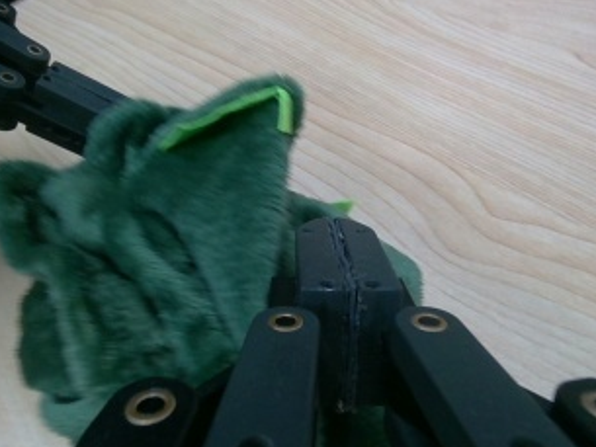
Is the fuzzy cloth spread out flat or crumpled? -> Crumpled
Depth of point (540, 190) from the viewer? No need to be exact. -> approximately 18 centimetres
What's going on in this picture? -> Black robotic gripper fingers are at a fuzzy green cloth with bright green edging, bunched up on a pale wood-grain surface, with another black jointed part at the upper left.
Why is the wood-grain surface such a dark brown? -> It isn't; it's a pale, light wood colour.
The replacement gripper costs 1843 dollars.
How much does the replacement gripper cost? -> 1843 dollars
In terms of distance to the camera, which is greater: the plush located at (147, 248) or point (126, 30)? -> point (126, 30)
